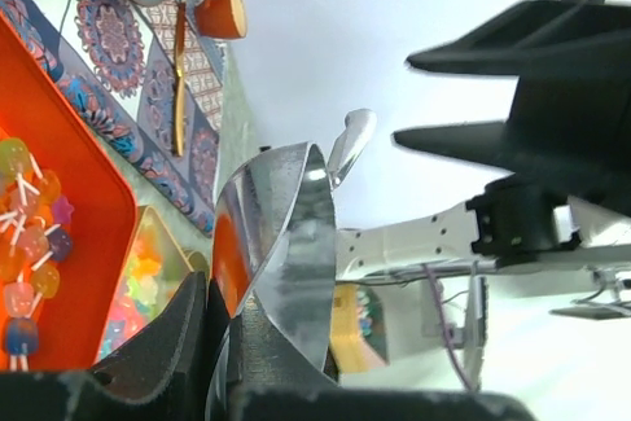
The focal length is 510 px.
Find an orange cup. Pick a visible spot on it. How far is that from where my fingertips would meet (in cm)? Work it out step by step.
Where the fingertips would meet: pixel (224, 287), depth ≈ 14.9 cm
Orange cup: pixel (222, 16), depth ≈ 63.7 cm
Forward = object depth − fingertip depth = 63.7 − 14.9 = 48.8 cm
Right of the fingertips ≈ -2.2 cm
Down from the fingertips ≈ -28.4 cm
Total distance = √(forward² + right² + down²) = √(48.8² + (-2.2)² + (-28.4)²) = 56.5 cm
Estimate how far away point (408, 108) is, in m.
0.859
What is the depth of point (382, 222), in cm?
101.4
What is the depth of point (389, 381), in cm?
130.6
